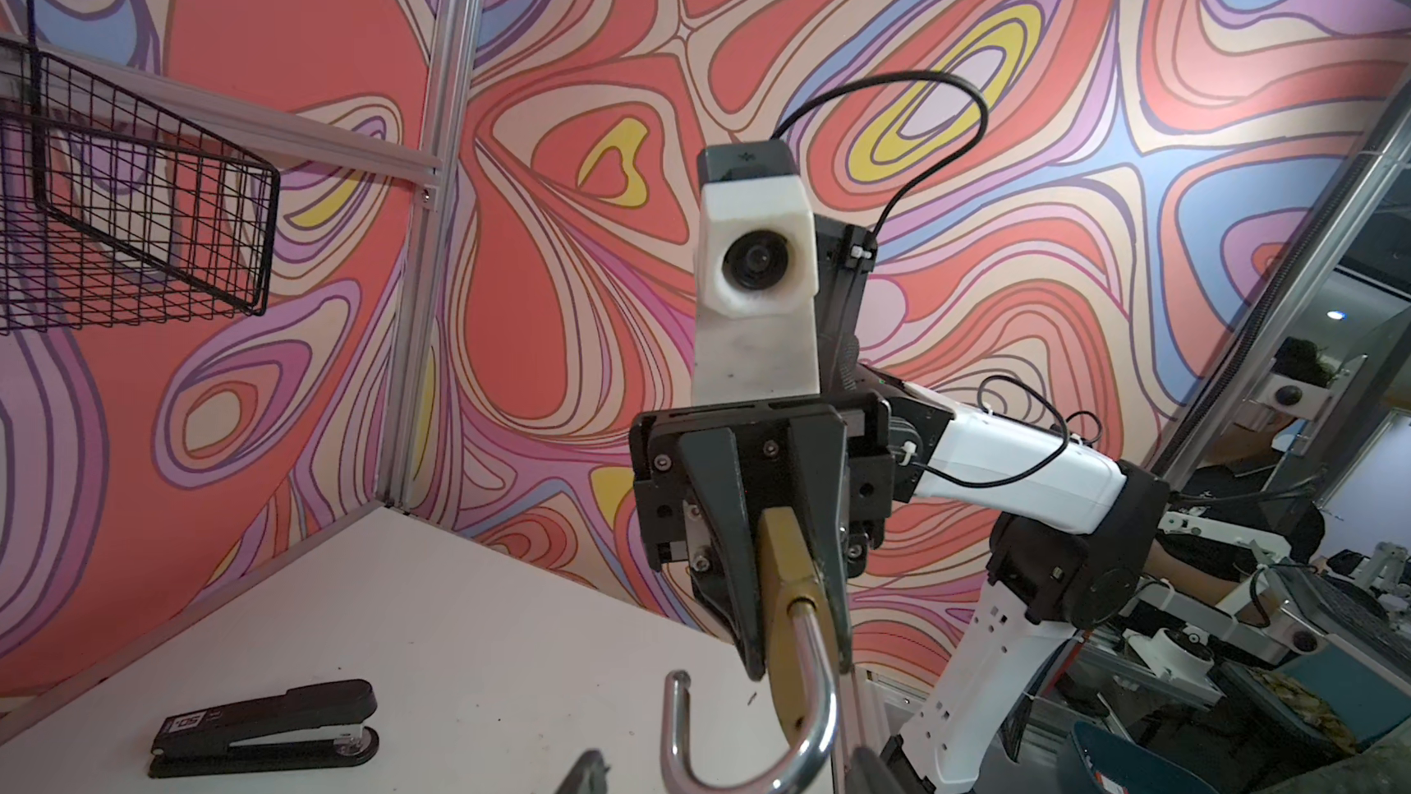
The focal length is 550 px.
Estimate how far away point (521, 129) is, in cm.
69.8
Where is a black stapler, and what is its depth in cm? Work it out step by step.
Position in the image: (302, 729)
Edges: (260, 699), (264, 770)
Size in pixels = sqrt((264 - 260)**2 + (770 - 699)**2) = 71 px
Physical size ~ 5.9 cm
Distance = focal length * physical size / size in pixels = 550 * 5.9 / 71 = 45.7 cm
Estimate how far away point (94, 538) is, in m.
0.480
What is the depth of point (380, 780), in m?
0.496
